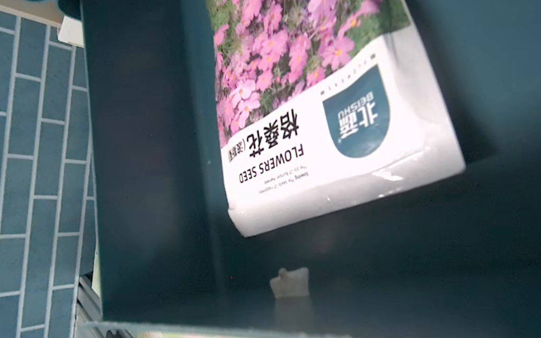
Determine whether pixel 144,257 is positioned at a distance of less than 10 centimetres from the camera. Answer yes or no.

No

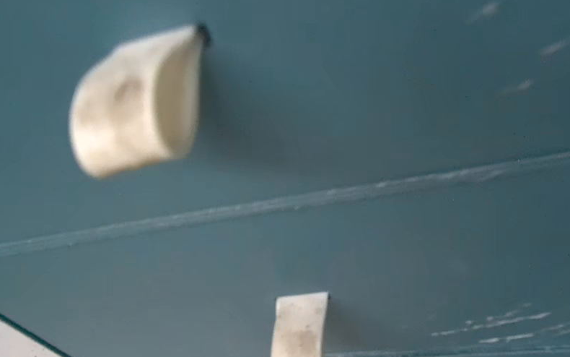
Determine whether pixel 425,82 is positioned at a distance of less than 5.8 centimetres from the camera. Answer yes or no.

No

